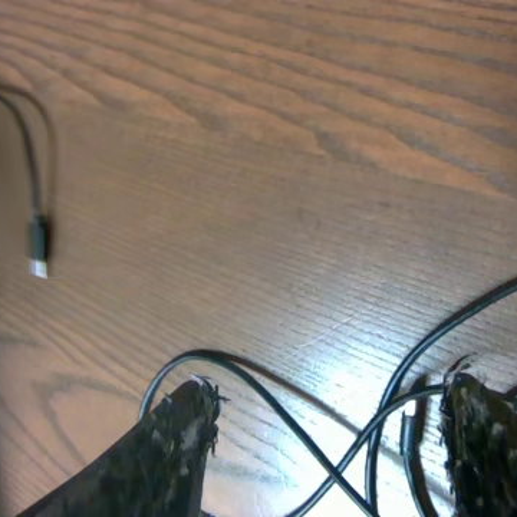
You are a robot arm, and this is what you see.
Aligning the TCP with the small plug at (40, 223) requires a shift to the left.
Moving straight along its axis, the tool tip reaches the level of the small plug at (40, 223) after 24.6 cm.
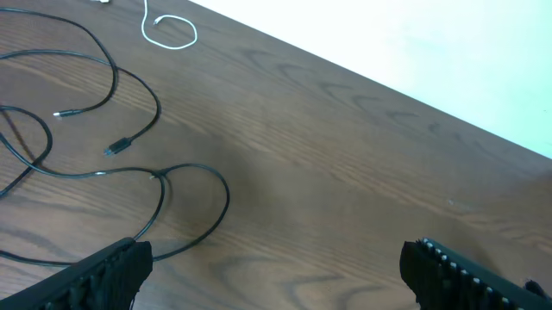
Aligning the TCP with the small plug at (122, 145) requires a shift to the left.
Moving straight along its axis, the tool tip reaches the level of the small plug at (122, 145) after 33.7 cm.
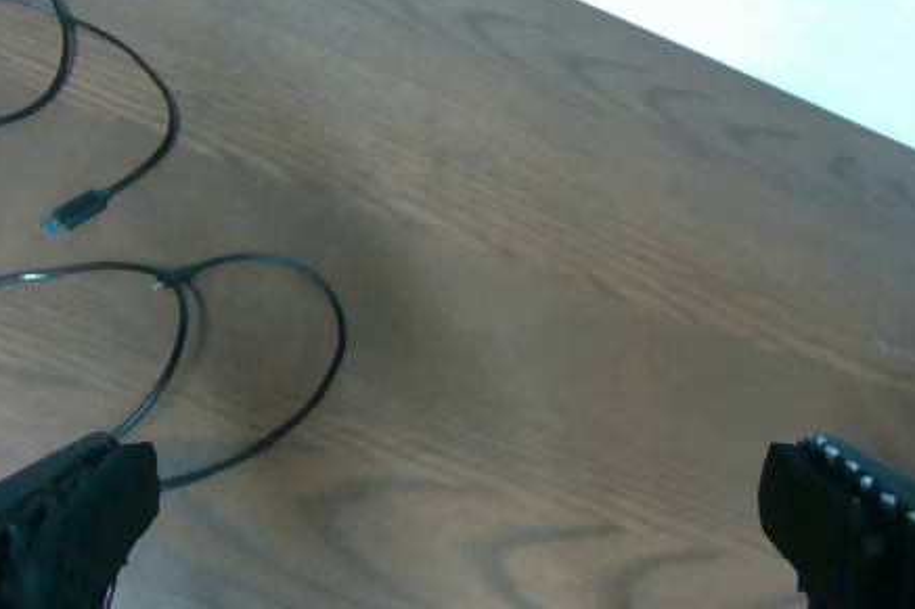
Aligning the TCP with the small plug at (88, 204) requires a shift to the left.
Moving straight along its axis, the tool tip reaches the level of the small plug at (88, 204) after 33.8 cm.
